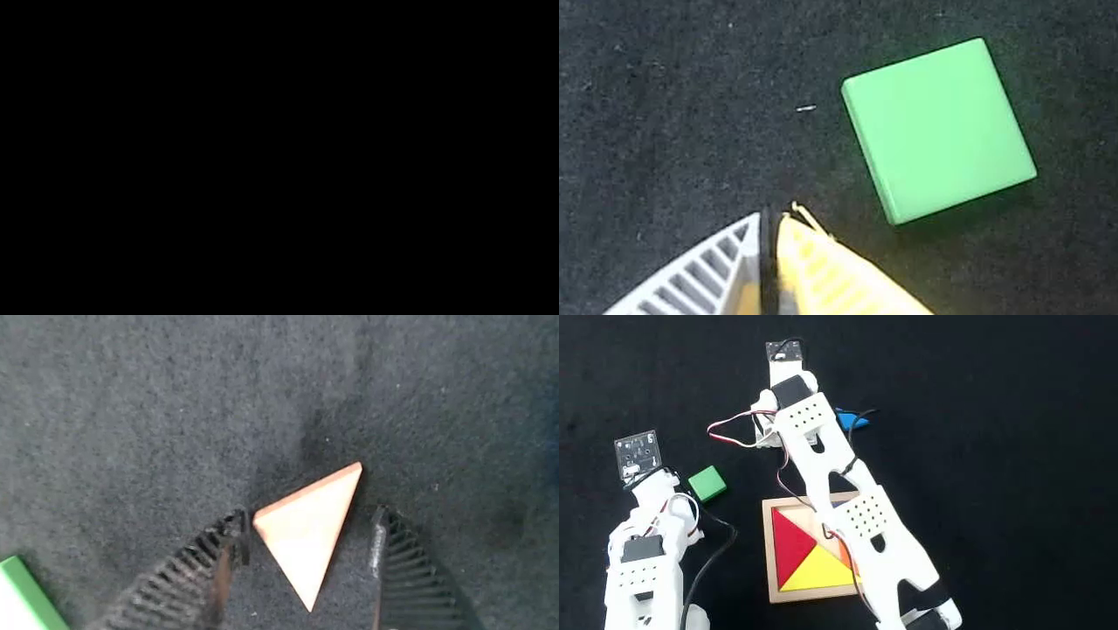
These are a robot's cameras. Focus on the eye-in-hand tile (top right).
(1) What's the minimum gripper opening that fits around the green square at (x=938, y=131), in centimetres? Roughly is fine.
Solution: 4 centimetres
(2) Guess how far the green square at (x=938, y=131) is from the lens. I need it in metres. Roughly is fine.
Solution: 0.14 metres
